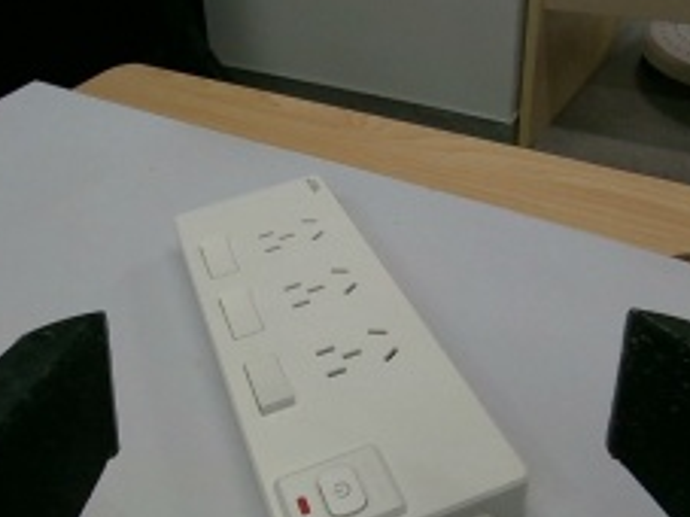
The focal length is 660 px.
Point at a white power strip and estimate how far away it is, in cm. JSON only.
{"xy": [381, 451], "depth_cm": 23.0}
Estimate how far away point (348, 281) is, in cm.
29.9
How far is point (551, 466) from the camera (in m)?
0.245
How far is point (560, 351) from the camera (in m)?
0.285
